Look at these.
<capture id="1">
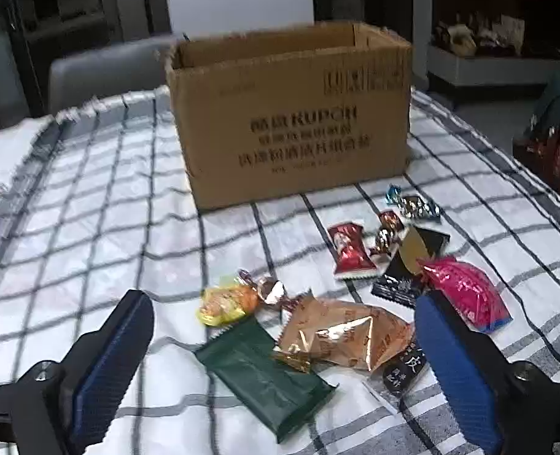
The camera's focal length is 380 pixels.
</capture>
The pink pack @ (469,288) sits 24 centimetres from the camera.
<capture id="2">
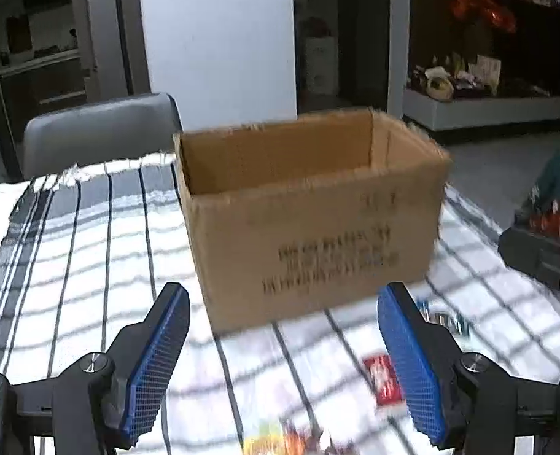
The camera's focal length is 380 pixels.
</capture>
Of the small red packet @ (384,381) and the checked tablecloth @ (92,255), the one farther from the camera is the checked tablecloth.
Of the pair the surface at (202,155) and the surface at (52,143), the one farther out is the surface at (52,143).
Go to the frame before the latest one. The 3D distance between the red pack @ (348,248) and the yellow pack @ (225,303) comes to 11 centimetres.
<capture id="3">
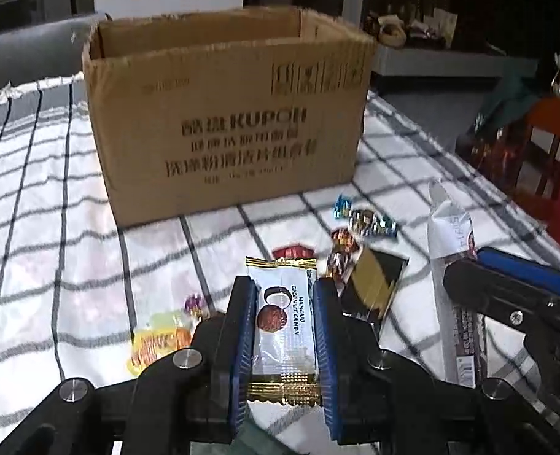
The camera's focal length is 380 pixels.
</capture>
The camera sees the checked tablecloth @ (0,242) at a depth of 28 centimetres.
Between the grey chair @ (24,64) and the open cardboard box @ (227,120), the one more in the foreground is the open cardboard box.
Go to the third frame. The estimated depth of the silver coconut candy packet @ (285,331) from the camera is 11 centimetres.
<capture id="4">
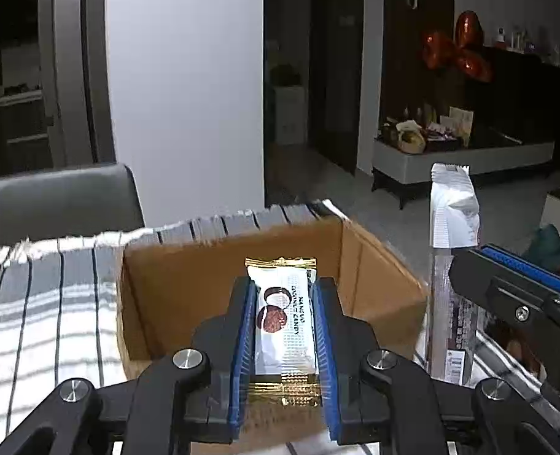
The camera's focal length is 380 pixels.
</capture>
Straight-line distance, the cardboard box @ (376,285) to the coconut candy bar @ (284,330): 26 centimetres.
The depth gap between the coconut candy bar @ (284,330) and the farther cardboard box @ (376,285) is 24 centimetres.
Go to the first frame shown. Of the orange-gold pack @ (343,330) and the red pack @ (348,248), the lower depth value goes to the orange-gold pack.
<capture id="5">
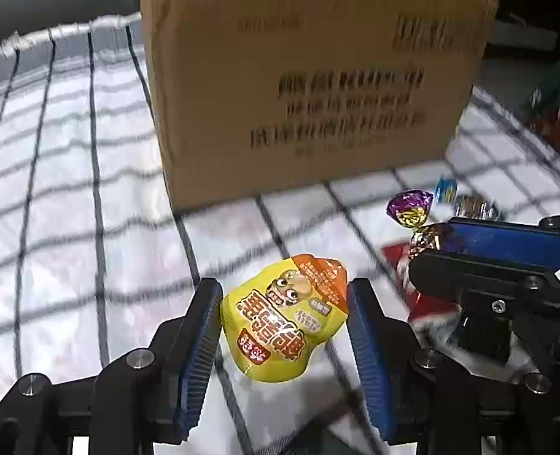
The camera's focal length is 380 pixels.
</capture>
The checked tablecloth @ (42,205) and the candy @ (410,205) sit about 28 centimetres from each other.
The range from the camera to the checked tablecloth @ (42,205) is 24 centimetres.
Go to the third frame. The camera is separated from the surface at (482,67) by 245 centimetres.
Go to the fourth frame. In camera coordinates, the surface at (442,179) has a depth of 15 centimetres.
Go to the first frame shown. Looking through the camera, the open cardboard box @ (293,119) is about 34 centimetres away.
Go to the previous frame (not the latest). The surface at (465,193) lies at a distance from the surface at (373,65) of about 262 centimetres.
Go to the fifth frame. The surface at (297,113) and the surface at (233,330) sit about 14 centimetres from each other.
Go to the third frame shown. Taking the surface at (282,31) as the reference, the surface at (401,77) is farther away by 204 centimetres.
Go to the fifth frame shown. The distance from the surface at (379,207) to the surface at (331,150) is 6 centimetres.
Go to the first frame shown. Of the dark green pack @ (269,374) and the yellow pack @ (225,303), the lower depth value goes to the dark green pack.
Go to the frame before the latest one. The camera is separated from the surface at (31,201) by 63 centimetres.
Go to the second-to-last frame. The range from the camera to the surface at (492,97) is 252 centimetres.
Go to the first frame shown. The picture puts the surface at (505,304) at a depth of 26 centimetres.
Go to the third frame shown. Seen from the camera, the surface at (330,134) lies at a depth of 32 centimetres.
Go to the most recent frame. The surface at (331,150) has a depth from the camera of 25 centimetres.
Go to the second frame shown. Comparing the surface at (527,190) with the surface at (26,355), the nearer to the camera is the surface at (26,355).
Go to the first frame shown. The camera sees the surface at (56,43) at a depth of 270 centimetres.
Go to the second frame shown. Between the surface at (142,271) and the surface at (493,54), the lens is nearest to the surface at (142,271).
